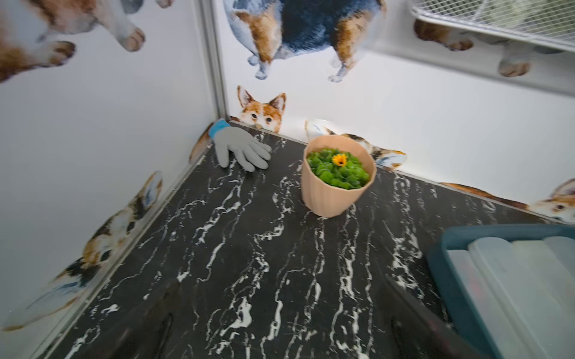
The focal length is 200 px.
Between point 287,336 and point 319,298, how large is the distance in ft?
0.247

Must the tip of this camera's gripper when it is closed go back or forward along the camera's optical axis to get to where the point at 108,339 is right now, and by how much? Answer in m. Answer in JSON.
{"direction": "back", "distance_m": 0.036}

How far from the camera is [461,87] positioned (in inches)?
15.89

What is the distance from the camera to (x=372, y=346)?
0.311m

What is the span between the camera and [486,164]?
19.10 inches

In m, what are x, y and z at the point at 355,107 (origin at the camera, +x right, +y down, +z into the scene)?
(0.185, -0.158, 0.499)

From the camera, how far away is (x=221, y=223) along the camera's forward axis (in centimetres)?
41.2

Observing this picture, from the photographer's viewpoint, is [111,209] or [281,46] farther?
[281,46]

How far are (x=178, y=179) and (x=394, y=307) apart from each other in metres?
0.483

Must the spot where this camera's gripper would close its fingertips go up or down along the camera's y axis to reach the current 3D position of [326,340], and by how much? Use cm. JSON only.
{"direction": "down", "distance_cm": 19.0}

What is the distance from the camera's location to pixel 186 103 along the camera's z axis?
475 millimetres

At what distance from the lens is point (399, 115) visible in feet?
1.568

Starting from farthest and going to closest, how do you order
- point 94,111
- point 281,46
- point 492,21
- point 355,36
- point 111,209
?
point 281,46 > point 355,36 > point 111,209 > point 94,111 > point 492,21

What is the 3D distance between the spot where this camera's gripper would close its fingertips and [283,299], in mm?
286

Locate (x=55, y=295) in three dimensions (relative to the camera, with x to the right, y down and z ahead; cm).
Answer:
(-35.2, 17.7, 31.3)

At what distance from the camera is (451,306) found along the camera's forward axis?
0.329 metres

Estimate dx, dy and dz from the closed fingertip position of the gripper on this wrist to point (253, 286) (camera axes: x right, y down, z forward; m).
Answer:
(-0.047, 0.130, 0.253)

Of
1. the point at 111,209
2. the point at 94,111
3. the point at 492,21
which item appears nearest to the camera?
the point at 492,21

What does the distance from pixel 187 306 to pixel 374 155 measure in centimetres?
54.7

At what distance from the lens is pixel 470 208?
0.491m

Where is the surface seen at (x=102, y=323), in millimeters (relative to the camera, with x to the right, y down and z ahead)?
(-266, 209, 300)

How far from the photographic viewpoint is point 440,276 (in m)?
0.349

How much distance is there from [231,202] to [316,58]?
0.357 meters

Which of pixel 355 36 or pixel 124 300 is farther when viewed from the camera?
pixel 355 36

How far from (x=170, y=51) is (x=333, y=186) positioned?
39.1 cm

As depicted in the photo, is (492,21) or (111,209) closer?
(492,21)

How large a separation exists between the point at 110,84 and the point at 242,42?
28.8 cm
